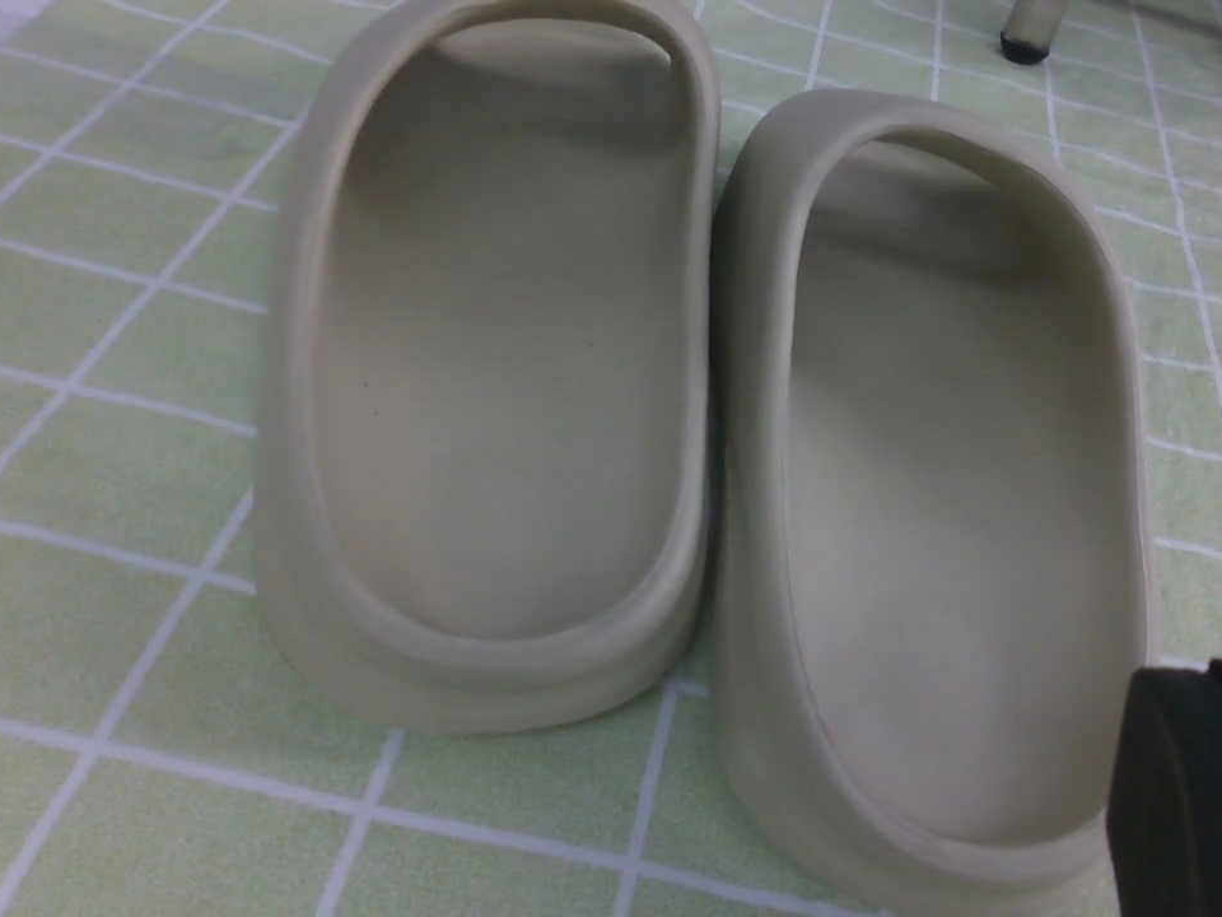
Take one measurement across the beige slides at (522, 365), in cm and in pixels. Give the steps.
True span ~ 8.8 cm
Edge pixels: (268, 359), (705, 370)
Span in the image = sqrt((705 - 268)**2 + (370 - 359)**2) = 437 px
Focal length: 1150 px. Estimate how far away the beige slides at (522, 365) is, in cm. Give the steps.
Distance = focal length * true span / span in the image = 1150 * 8.8 / 437 = 23.2 cm
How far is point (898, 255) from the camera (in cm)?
31.4
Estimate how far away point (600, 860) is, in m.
0.208
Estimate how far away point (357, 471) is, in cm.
22.6
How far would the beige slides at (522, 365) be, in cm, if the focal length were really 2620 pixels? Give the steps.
Distance = focal length * true span / span in the image = 2620 * 8.8 / 437 = 52.8 cm
